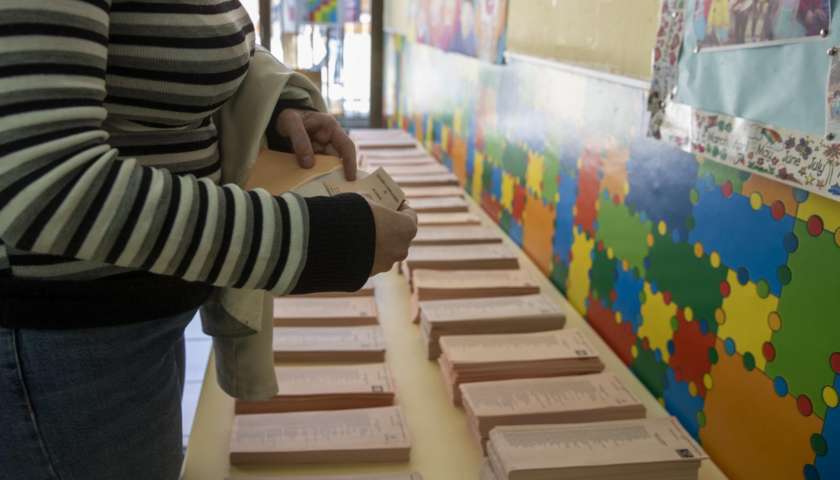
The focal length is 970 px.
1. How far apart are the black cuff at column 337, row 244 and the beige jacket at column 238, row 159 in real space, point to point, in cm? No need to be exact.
25 cm
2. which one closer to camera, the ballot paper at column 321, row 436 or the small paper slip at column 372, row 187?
the small paper slip
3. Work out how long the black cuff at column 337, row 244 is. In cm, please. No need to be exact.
9 cm
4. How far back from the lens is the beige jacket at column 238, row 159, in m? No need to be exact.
1.06 m
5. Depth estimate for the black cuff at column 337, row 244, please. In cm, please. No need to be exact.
87 cm
